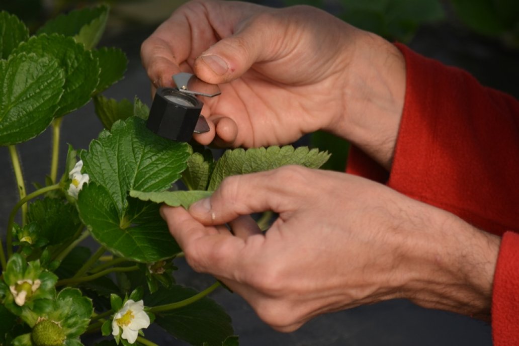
[request] Checking: how far is the green strawberry leaf seen at (263, 161) from the hairy stem seen at (19, 185)? Report lengths in inches. Round it. Leave out the unit.
[reply] 5
[request] Checking: how far is point (128, 238) from point (333, 212)? Report lengths in inches. Round it. Leave out the unit.
[reply] 4
[request] Checking: how far is point (290, 257) from point (9, 88)? Report lengths in inches. Round it. Leave out the unit.
[reply] 7
[request] Estimate depth: the hairy stem seen at (19, 185). Report lengths in inches. Round it. Leave out the unit.
[reply] 22
[request] Guess how far the green strawberry leaf seen at (263, 161) is from the lens. Report lengths in inches. Round it. Leave out the unit.
[reply] 22
[request] I'm checking: point (290, 257) further than 30 in from the camera?
[reply] no
[request] Tell me the distance between the camera and point (9, 88). Report lengths in inches. Round it. Leave out the unit.
[reply] 22
